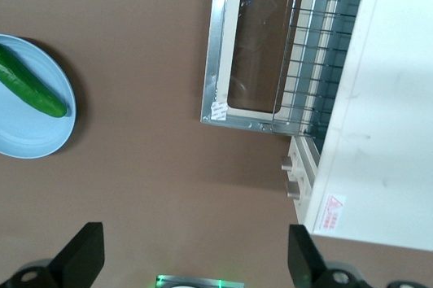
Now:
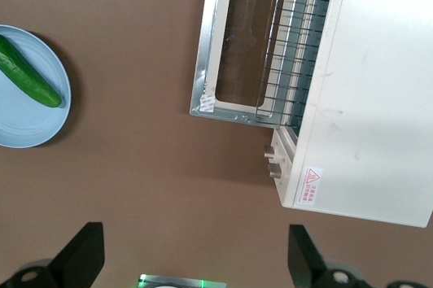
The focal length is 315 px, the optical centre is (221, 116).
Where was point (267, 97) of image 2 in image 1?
[283, 106]
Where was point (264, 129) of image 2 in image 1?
[280, 136]
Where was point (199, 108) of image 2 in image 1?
[210, 116]
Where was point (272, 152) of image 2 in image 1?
[290, 164]
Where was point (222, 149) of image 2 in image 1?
[236, 155]
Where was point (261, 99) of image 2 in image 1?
[277, 107]
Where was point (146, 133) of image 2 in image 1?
[156, 140]
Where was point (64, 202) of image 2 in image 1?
[78, 208]
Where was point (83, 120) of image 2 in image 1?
[90, 128]
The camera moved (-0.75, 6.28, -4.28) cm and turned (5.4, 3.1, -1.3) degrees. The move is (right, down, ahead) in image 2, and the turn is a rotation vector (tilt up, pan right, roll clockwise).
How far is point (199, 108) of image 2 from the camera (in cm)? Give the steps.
In image 1: (210, 116)
Lens distortion: small
Without the rotation = (210, 116) rotated by (-5.4, -3.1, 1.3) degrees = (192, 145)
Parallax in y = 145 − 108 = 37 px
Pixels from centre = 145 − 116 = 29 px
Depth = (focal length × move down − pixels from centre × move ahead) ÷ parallax = (315 × 6.28 − 29 × (-4.28)) ÷ 37 = (1978.2 − (-124.12)) ÷ 37 = 2102.32 ÷ 37 = 56.8 cm
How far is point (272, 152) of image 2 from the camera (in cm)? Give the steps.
In image 1: (290, 164)
Lens distortion: small
Without the rotation = (290, 164) rotated by (-5.4, -3.1, 1.3) degrees = (272, 196)
Parallax in y = 196 − 152 = 44 px
Pixels from centre = 196 − 116 = 80 px
Depth = (focal length × move down − pixels from centre × move ahead) ÷ parallax = (315 × 6.28 − 80 × (-4.28)) ÷ 44 = (1978.2 − (-342.4)) ÷ 44 = 2320.6 ÷ 44 = 52.7 cm
